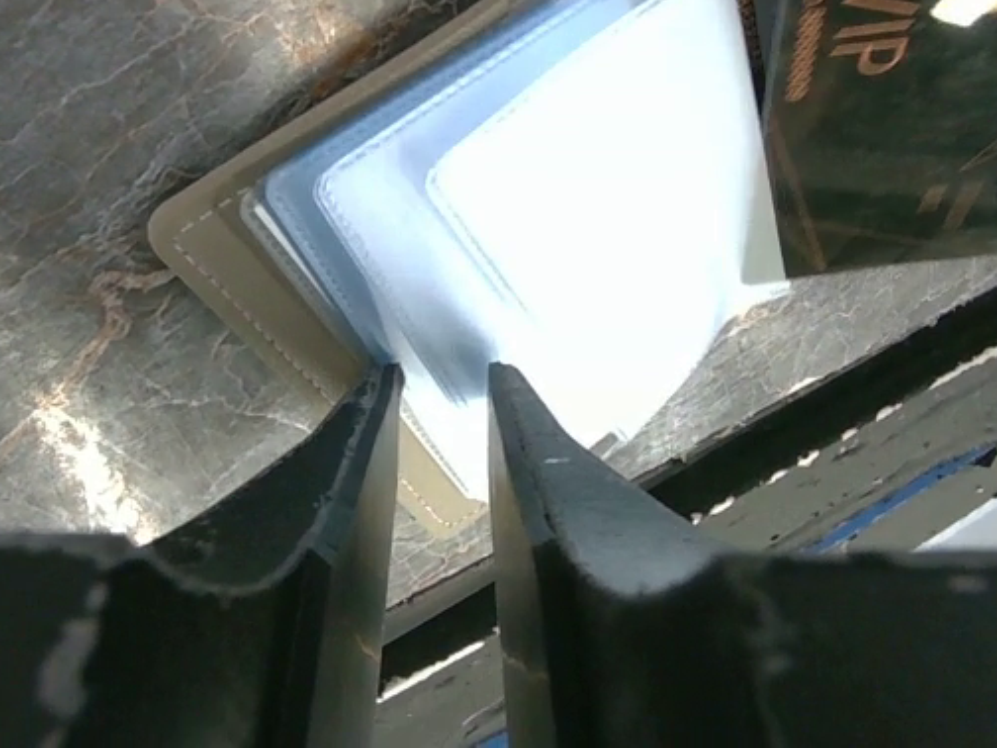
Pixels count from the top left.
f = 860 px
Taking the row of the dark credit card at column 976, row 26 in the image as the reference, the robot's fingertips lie below it.
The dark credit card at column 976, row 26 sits 0.099 meters from the gripper's fingertips.
